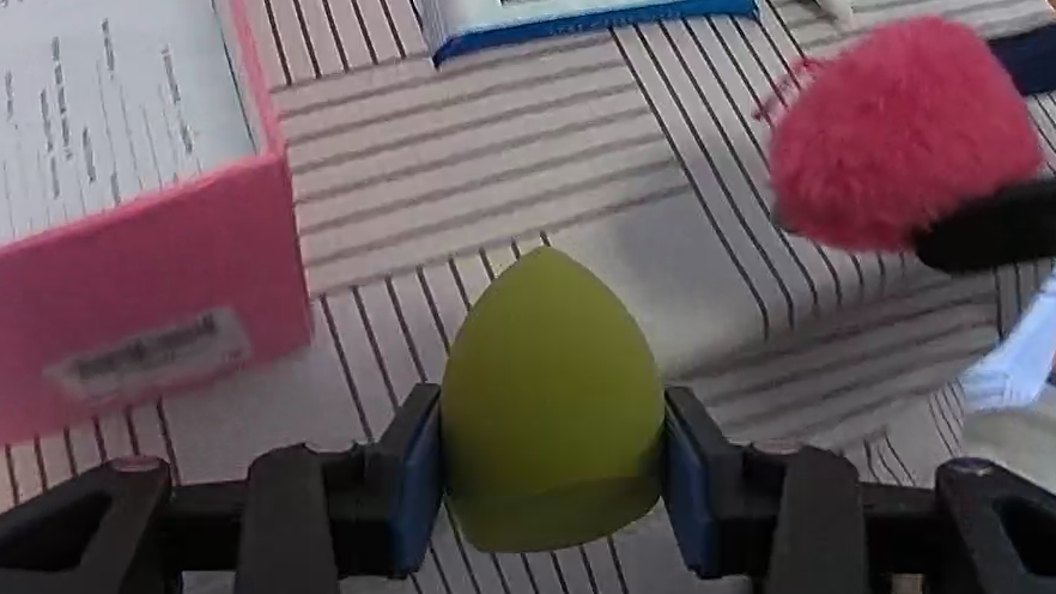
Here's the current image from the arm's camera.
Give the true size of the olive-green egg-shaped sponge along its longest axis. 53 millimetres
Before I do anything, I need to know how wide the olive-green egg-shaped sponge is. 36 millimetres
